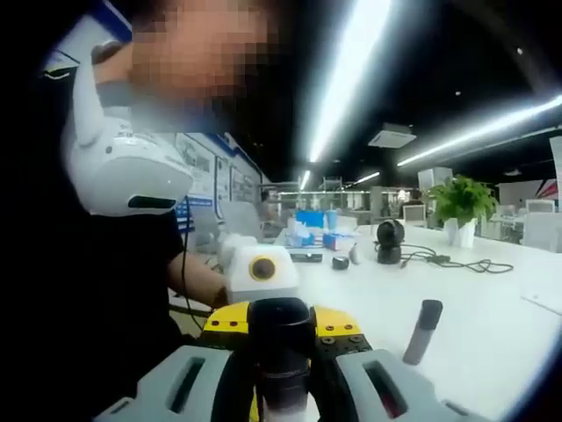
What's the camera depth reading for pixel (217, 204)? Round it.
2.7 m

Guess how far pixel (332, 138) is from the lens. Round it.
3.7 m

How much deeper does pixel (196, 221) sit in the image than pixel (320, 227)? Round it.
0.4 m

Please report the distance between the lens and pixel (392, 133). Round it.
2.8 m

